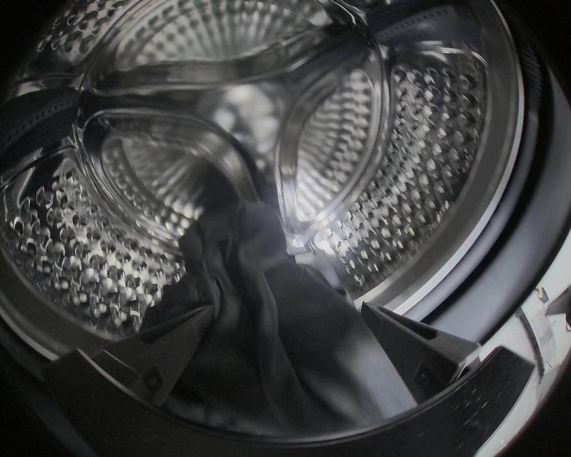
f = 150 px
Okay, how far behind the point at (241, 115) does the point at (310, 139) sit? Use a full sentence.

In this image, the point at (310, 139) is behind the point at (241, 115) by roughly 6 centimetres.

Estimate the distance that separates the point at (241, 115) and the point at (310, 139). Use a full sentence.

The segment joining the point at (241, 115) and the point at (310, 139) has a length of 11 centimetres.

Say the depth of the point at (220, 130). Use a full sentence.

The z-distance from the camera to the point at (220, 130) is 16 centimetres.

